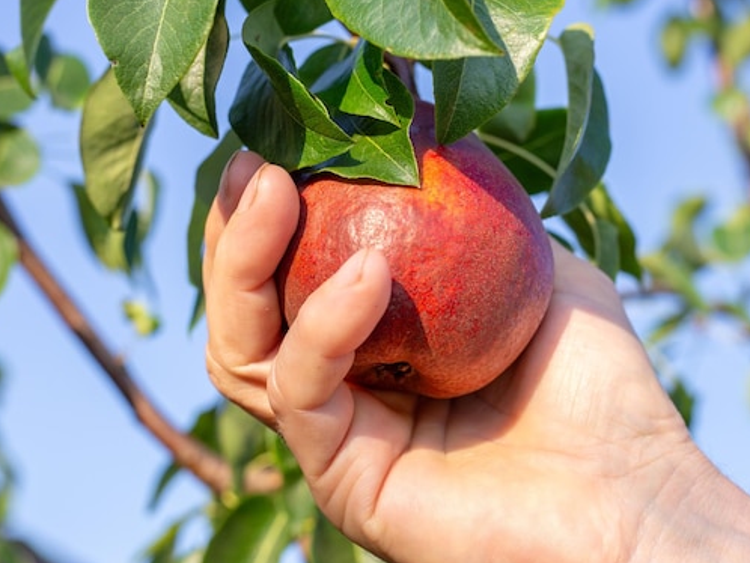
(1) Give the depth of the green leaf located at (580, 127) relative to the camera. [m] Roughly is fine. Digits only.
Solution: 0.50
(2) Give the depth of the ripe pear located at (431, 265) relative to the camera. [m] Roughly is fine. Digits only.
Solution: 0.47
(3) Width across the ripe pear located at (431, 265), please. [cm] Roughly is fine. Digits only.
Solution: 8
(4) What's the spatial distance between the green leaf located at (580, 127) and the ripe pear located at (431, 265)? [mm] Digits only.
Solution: 70
